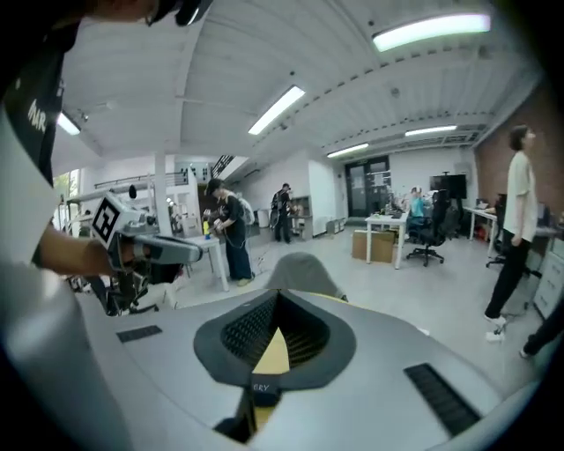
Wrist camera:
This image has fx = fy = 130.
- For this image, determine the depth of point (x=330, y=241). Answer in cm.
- 357 cm
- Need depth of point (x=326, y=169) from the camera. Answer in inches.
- 173 in
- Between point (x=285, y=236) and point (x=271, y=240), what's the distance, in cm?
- 50 cm
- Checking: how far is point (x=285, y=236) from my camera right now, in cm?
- 380 cm
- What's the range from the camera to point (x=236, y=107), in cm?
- 184 cm
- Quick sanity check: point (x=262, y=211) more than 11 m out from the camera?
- No
